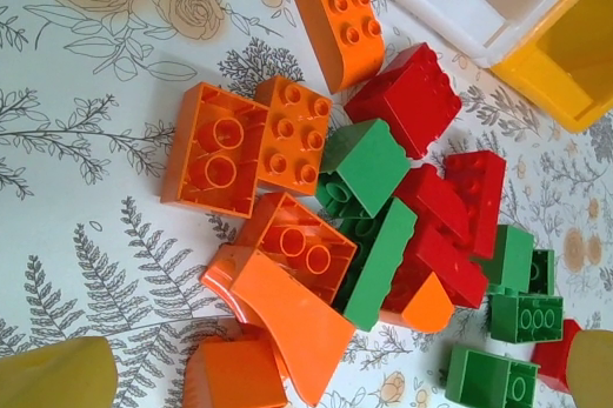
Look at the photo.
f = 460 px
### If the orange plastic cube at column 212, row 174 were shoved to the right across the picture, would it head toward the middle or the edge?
The middle

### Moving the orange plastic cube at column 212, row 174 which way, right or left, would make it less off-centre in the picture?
Right

